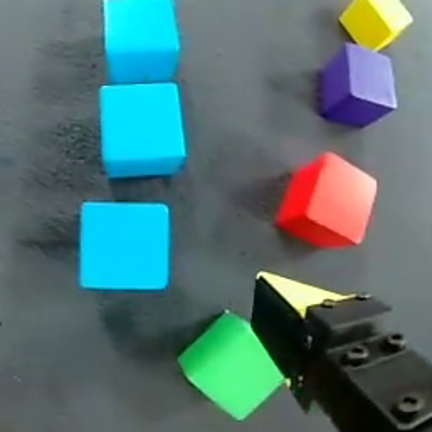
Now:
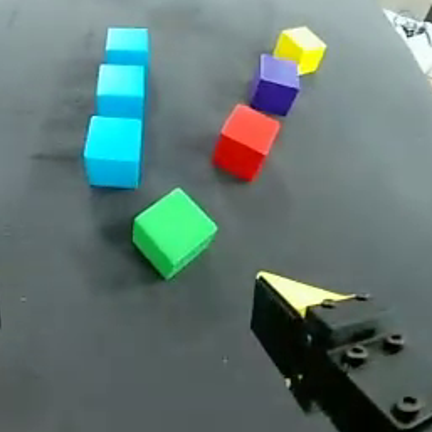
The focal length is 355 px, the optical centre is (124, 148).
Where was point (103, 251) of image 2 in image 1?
[143, 372]
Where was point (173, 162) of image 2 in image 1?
[226, 229]
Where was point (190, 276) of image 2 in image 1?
hidden
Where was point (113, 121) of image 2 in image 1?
[144, 215]
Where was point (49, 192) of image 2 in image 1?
[57, 299]
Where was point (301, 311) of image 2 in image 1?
on the gripper
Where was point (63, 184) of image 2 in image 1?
[73, 284]
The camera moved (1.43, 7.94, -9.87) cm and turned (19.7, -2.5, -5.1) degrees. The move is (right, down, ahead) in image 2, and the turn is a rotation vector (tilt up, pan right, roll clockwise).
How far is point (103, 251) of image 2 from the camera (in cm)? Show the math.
In image 1: (143, 372)
Lens distortion: too large to triangulate
Depth by eye ≈ 18.9 cm
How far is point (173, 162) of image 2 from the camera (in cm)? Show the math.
In image 1: (226, 229)
Lens distortion: too large to triangulate
Depth by eye ≈ 22.5 cm
